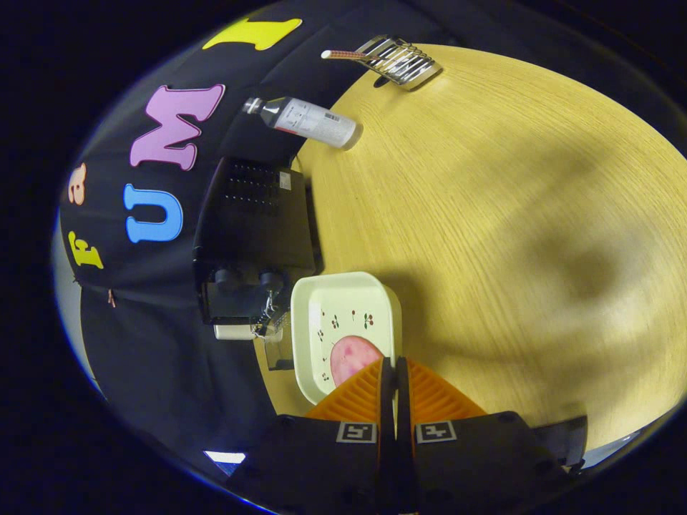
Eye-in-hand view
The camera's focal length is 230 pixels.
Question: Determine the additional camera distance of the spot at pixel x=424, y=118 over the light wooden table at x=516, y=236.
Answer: 84mm

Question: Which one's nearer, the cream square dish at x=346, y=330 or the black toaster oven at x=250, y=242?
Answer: The cream square dish

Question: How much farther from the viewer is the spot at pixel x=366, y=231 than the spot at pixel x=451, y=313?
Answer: 111mm

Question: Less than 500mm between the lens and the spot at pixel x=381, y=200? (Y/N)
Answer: Y

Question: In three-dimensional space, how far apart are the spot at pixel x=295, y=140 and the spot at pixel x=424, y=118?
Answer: 561mm

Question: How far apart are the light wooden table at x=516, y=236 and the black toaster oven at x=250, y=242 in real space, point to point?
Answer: 301mm

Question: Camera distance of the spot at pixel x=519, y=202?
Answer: 125mm

